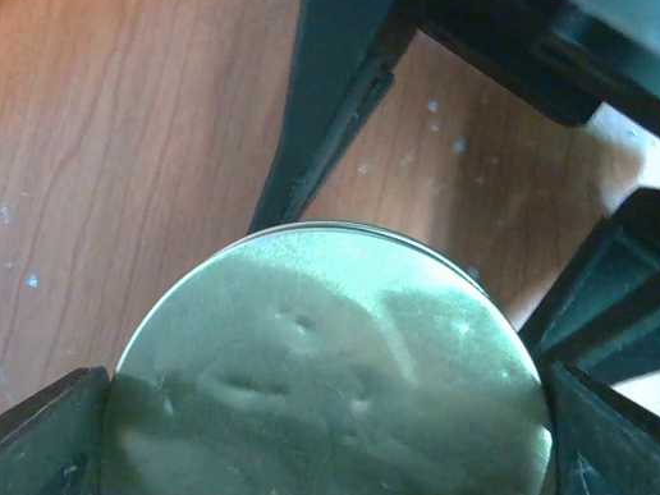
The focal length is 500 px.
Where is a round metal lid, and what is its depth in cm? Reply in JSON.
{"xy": [328, 376], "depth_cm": 8.9}
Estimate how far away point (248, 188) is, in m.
0.161
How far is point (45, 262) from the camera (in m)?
0.162
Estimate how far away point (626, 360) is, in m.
0.106
